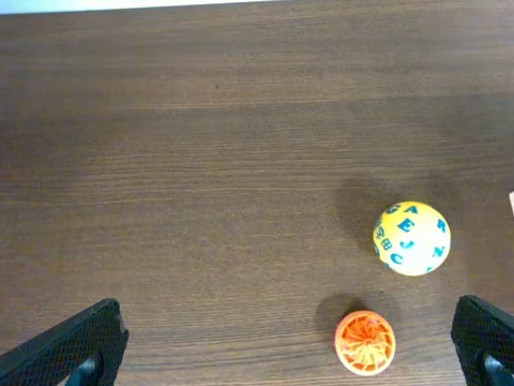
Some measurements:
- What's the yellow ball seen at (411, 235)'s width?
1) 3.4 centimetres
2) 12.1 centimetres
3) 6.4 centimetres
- 3) 6.4 centimetres
